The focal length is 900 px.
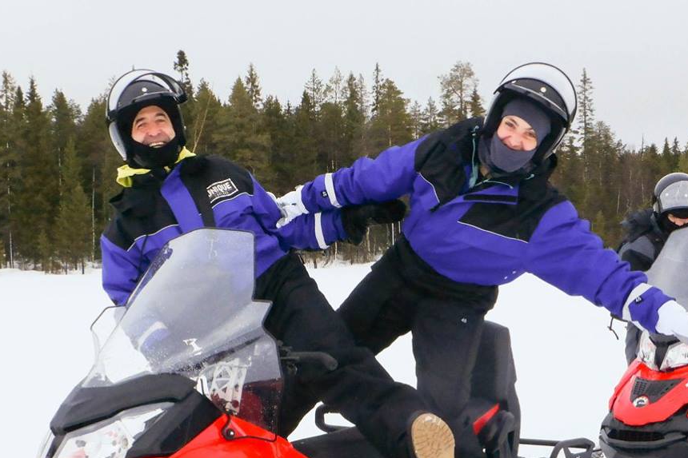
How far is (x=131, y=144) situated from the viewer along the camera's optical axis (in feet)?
11.9

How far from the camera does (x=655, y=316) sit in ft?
11.6

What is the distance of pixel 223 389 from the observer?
113 inches

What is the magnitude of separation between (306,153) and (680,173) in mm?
40851

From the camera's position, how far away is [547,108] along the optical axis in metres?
3.68

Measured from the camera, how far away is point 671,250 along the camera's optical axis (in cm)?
512

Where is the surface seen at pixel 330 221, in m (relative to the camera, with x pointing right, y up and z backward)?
(-0.06, 0.03, -3.95)

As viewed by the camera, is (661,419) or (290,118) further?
(290,118)

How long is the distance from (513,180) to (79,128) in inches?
2114

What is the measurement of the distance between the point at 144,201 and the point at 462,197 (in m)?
1.29

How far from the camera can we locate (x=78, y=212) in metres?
39.3

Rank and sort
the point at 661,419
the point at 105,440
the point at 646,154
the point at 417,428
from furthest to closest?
the point at 646,154, the point at 661,419, the point at 417,428, the point at 105,440

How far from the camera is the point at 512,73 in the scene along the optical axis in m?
3.81

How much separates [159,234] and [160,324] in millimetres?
746

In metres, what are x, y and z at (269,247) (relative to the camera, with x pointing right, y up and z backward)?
(-0.31, -0.08, -3.69)

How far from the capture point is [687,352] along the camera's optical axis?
4.79 meters

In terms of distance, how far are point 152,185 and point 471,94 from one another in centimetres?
4889

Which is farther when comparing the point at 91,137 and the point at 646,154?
the point at 646,154

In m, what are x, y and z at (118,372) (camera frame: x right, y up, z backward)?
(-0.69, -0.43, -2.70)

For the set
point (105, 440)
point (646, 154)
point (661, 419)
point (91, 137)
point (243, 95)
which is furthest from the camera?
point (646, 154)

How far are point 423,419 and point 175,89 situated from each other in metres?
1.63

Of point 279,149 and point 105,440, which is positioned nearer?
point 105,440

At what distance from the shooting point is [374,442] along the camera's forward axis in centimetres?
330
